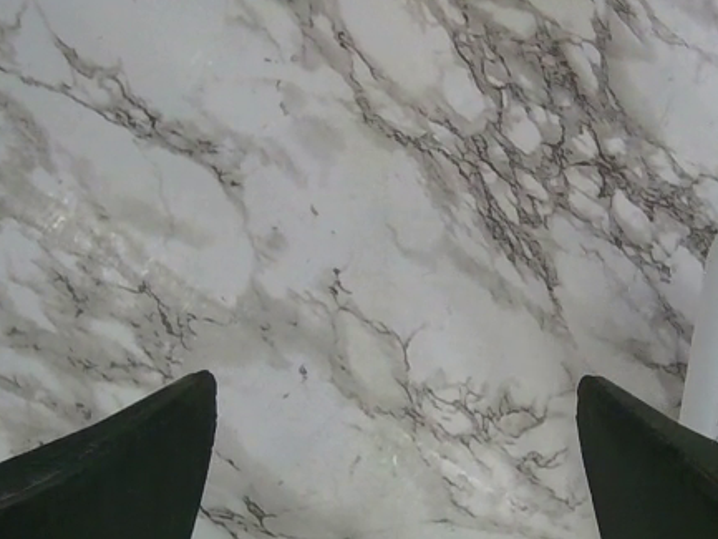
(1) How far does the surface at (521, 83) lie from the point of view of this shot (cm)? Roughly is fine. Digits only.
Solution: 39
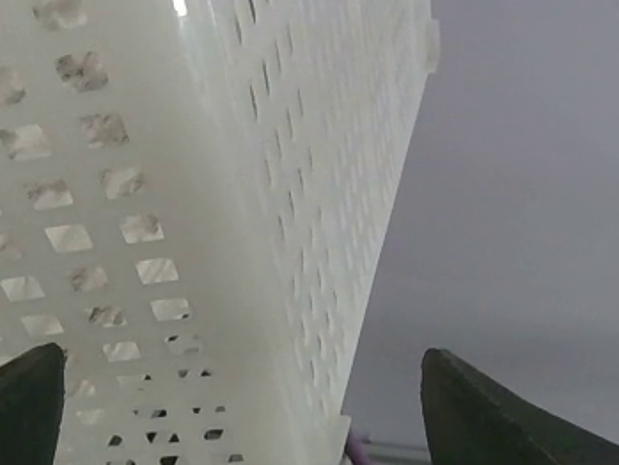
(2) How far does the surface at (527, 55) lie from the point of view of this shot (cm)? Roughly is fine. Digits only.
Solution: 42
